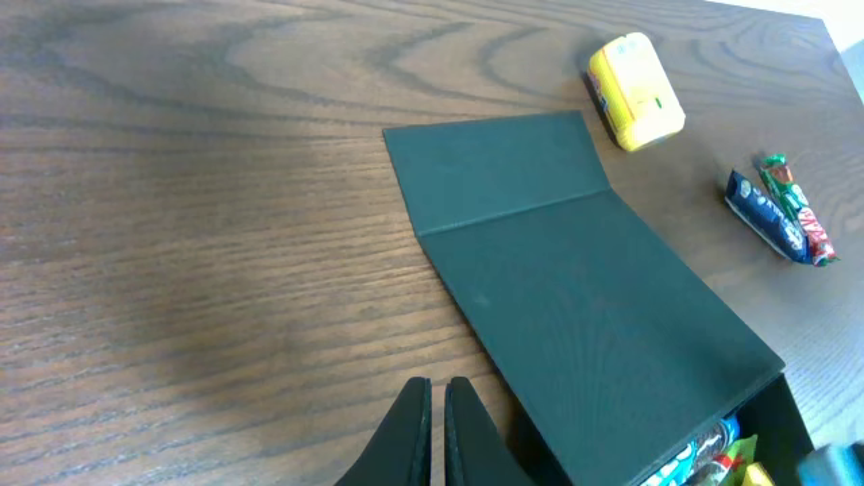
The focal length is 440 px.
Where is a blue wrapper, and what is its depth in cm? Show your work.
Pixel: (751, 204)
Edges: (757, 231), (779, 208)
Apparent span = √((779 − 757)² + (231 − 208)²) = 32 px
Real span ≈ 3.2 cm
Depth = focal length × real span ÷ apparent span = 440 × 3.2 ÷ 32 = 44.0 cm
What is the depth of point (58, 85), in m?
0.221
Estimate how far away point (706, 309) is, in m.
0.313
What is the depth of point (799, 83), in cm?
65.4
